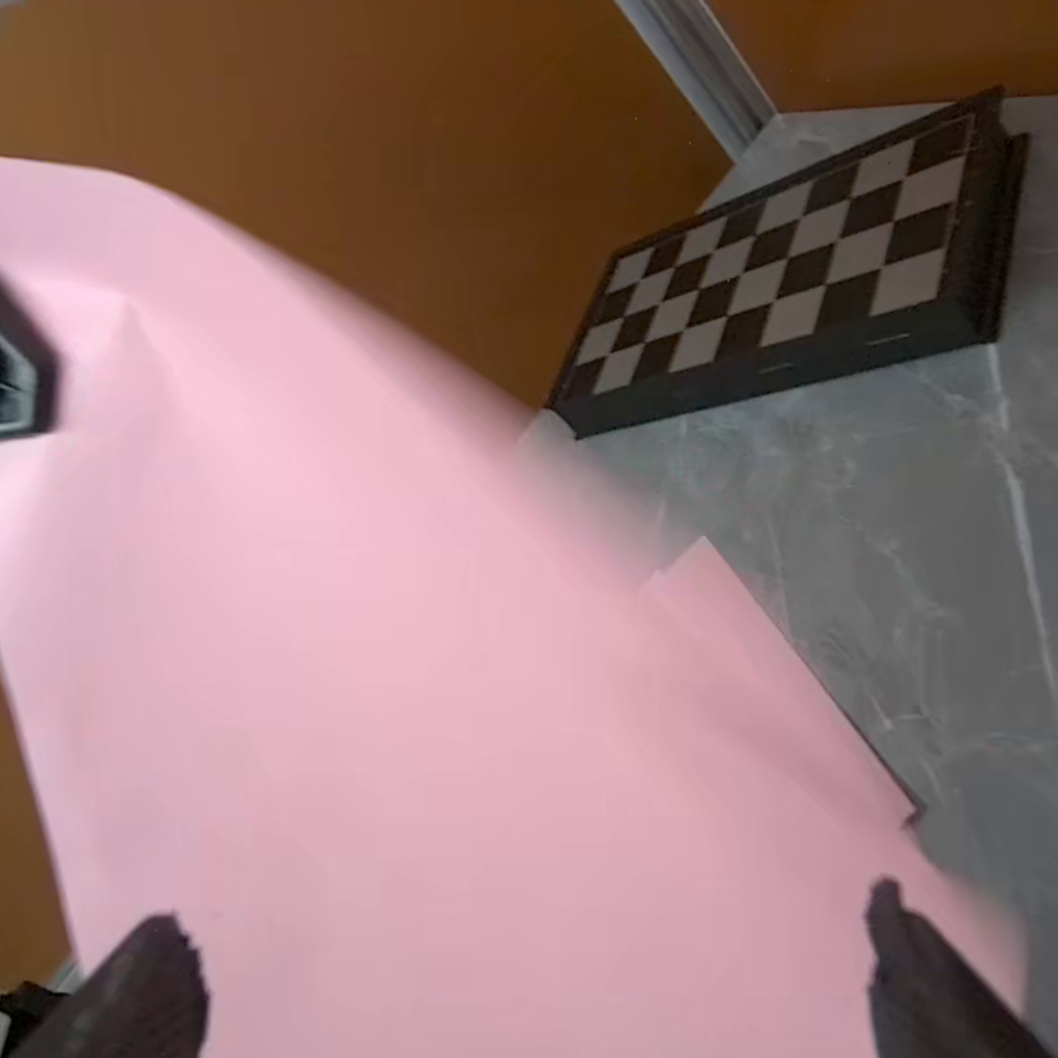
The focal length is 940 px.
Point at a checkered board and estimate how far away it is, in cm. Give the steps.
Pixel: (793, 277)
Edges: (550, 403), (1014, 203)
Apparent size = √((1014 − 550)² + (403 − 203)²) = 505 px
Real size ≈ 32.2 cm
Distance = focal length × real size / apparent size = 940 × 32.2 / 505 = 59.9 cm
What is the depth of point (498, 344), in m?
0.822
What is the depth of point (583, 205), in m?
0.827
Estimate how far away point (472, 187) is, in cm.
78.5
